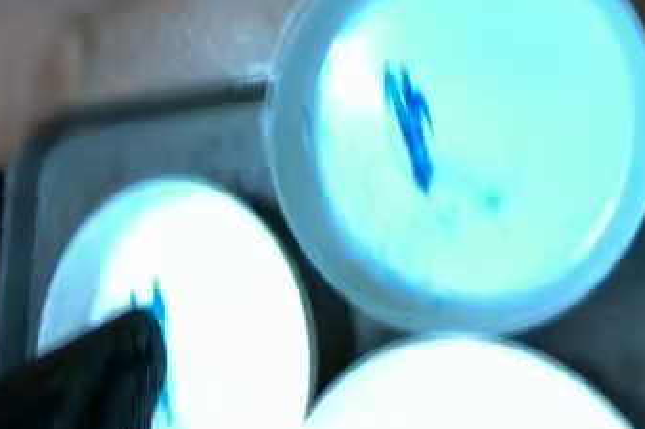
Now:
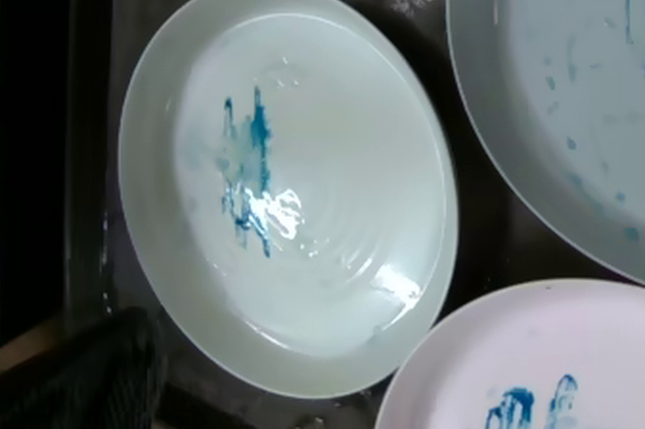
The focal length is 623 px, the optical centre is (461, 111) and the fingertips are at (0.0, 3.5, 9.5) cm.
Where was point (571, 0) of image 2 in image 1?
[357, 145]
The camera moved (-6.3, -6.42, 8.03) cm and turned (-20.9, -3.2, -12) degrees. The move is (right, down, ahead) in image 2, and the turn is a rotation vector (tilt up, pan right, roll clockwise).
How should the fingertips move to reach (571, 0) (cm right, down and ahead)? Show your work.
Same point in image 1: (357, 145)
Lens distortion: small
Corrected for the turn = (357, 145) rotated by (20.9, 3.2, 12) degrees = (408, -107)
Shift in x = 408 - 571 = -163 px
Pixels from centre = 408 - 461 = -53 px
Depth = (focal length * move right - pixels from centre * move ahead) / shift = (623 * (-6.3) - (-53) * 8.03) / (-163) = (-3924.9 - (-425.59)) / (-163) = -3499.31 / (-163) = 21.5 cm
Right of the camera = (x - centre x) * depth / focal length = (571 - 461) * 21.5 / 623 = 3.8 cm
Down from the camera = (y - centre y) * depth / focal length = (0 - 111) * 21.5 / 623 = -3.8 cm
From the fingertips = (right, down, depth) - fingertips = (3.8, -3.8, 21.5) - (0.0, 3.5, 9.5) = (3.8, -7.3, 12.0) cm
Between the fingers? no
